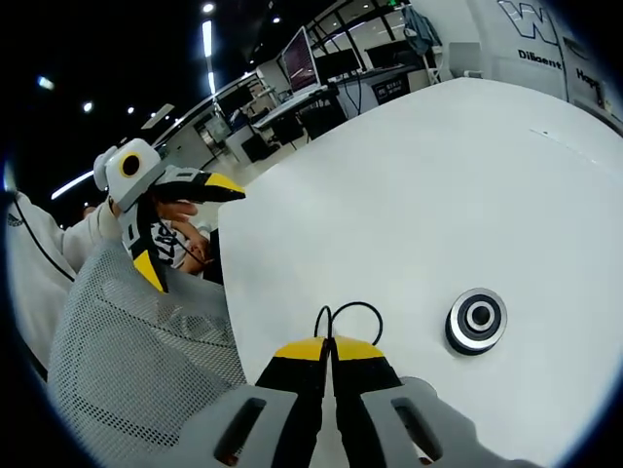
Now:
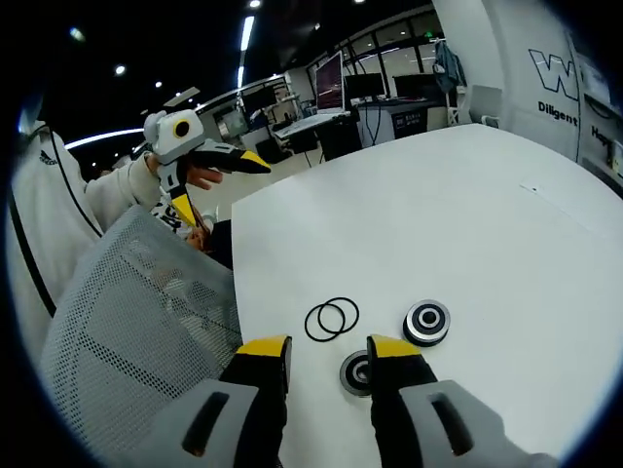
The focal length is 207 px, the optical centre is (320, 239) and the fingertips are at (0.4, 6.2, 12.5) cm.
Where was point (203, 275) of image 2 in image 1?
[194, 299]
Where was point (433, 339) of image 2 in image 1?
[487, 346]
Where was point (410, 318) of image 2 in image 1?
[455, 319]
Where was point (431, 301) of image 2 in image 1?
[480, 290]
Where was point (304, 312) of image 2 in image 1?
[311, 328]
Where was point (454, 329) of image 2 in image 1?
[510, 326]
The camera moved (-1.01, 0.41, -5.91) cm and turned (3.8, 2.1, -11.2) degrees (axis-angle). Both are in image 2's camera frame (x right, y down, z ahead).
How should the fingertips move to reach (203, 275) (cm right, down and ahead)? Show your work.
In image 1: (194, 299)
Lens distortion: too large to triangulate
Depth ≈ 25.4 cm
Right of the camera ≈ -16.3 cm
Down from the camera ≈ 5.0 cm
Offset = (right, down, depth) - fingertips = (-16.3, 5.0, 25.4) - (0.4, 6.2, 12.5) = (-16.7, -1.2, 12.9) cm
If I closed now, would that point be between the fingertips? no
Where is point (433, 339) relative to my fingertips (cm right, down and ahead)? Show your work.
In image 1: (487, 346)
Lens distortion: too large to triangulate
Depth ≈ 14.0 cm
Right of the camera ≈ 9.5 cm
Down from the camera ≈ 8.4 cm
Offset = (right, down, depth) - fingertips = (9.5, 8.4, 14.0) - (0.4, 6.2, 12.5) = (9.1, 2.2, 1.5) cm
If I closed now, would that point be between the fingertips? no
